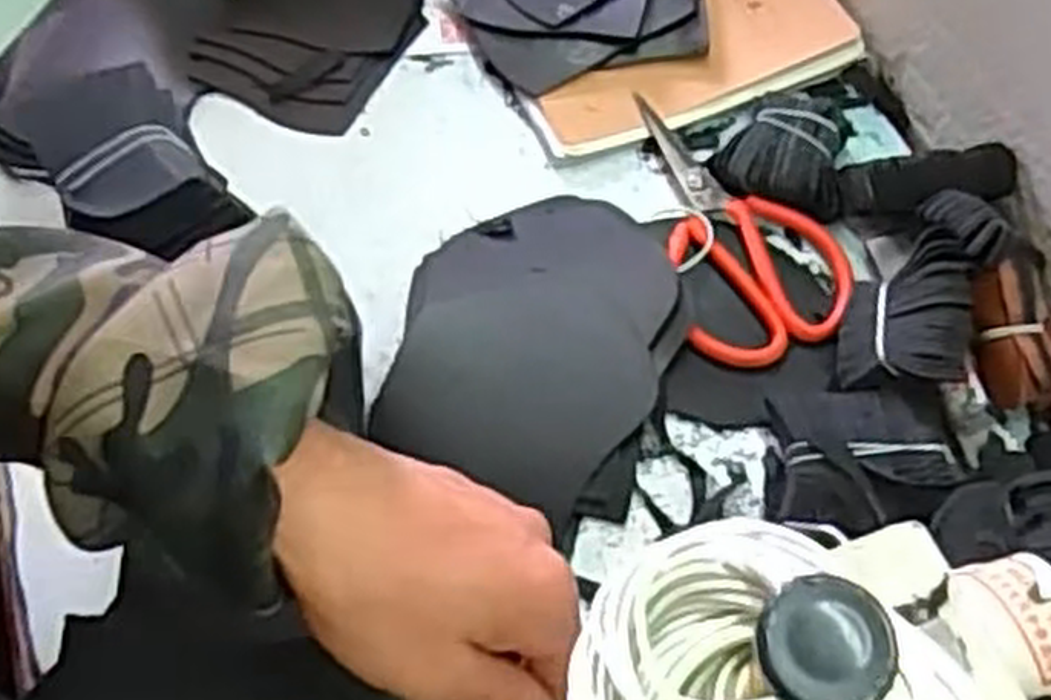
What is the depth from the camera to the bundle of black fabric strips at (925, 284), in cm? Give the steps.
Opposite edges: (953, 189), (898, 384)
Physical span across the view ≈ 10.5 cm
Apparent span = √((953 - 898)² + (384 - 189)²) = 203 px
Focal length ≈ 1190 px
Depth = focal length · physical span / apparent span = 1190 · 10.5 / 203 = 61.6 cm
